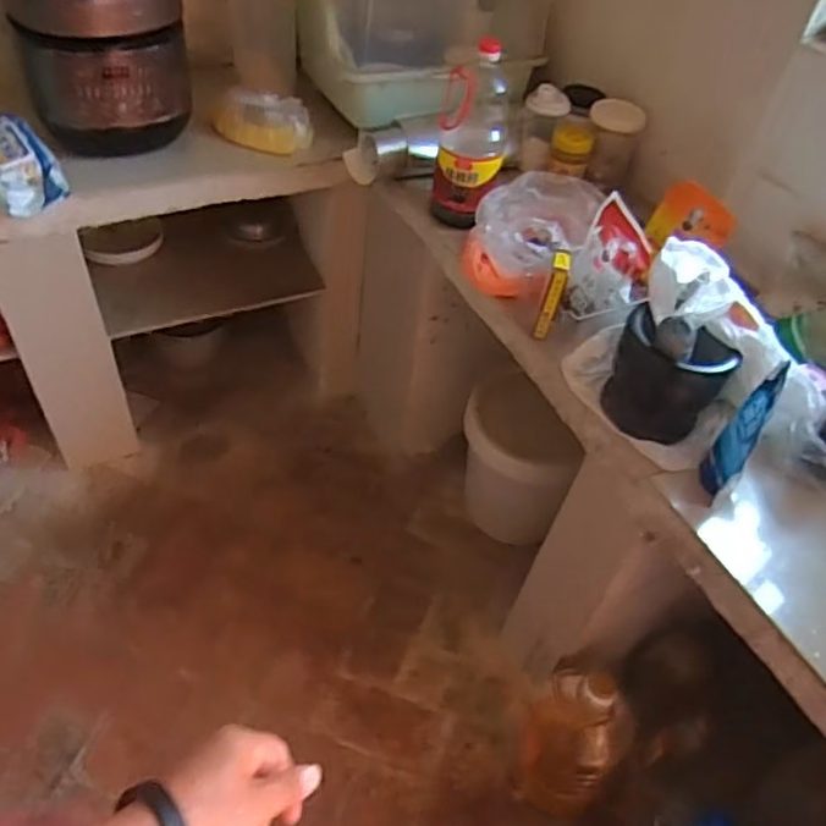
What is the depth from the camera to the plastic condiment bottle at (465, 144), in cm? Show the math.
Edge pixels: (486, 36), (461, 229)
True span across the view ≈ 31.1 cm
Span in pixels = √((486 − 461)² + (229 − 36)²) = 195 px
Focal length ≈ 710 px
Distance from the camera = focal length × true span / span in pixels = 710 × 31.1 / 195 = 113.2 cm
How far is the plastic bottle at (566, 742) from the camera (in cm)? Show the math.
Edge pixels: (571, 670), (571, 815)
True span across the view ≈ 23.7 cm
Span in pixels = 815 − 670 = 145 px
Distance from the camera = focal length × true span / span in pixels = 710 × 23.7 / 145 = 116.0 cm
